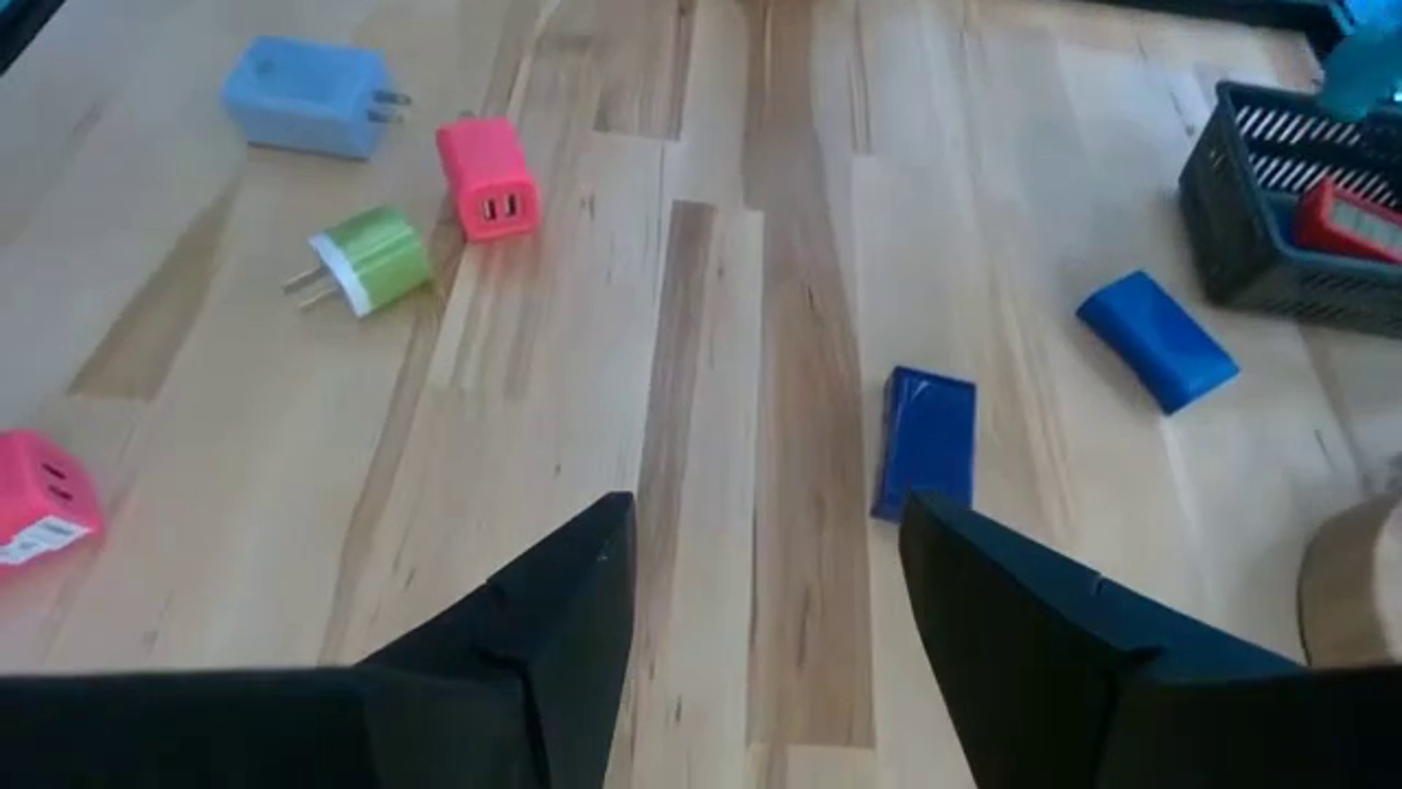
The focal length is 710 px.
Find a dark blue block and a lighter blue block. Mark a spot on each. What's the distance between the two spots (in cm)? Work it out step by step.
Dark blue block: at (925, 441), depth: about 27.0 cm
Lighter blue block: at (1159, 342), depth: about 30.8 cm
Difference in the image plane: about 12.1 cm
Depth difference = 30.8 - 27.0 = 3.8 cm
Straight-line distance = sqrt(difference in the image plane^2 + depth difference^2) = sqrt(12.1^2 + 3.8^2) = 12.7 cm
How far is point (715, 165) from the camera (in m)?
0.353
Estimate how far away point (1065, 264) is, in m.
0.347
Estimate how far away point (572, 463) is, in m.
0.268
